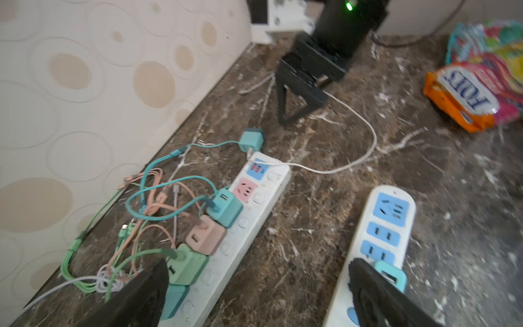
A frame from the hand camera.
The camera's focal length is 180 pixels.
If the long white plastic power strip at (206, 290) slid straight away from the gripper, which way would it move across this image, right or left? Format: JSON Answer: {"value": "left"}
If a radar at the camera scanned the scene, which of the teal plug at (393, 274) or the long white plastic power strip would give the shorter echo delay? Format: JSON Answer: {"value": "the teal plug"}
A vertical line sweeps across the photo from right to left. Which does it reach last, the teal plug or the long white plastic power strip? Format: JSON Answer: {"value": "the long white plastic power strip"}
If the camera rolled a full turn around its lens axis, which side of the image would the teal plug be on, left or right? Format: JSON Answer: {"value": "right"}
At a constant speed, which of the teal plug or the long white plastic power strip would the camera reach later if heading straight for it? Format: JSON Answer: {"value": "the long white plastic power strip"}
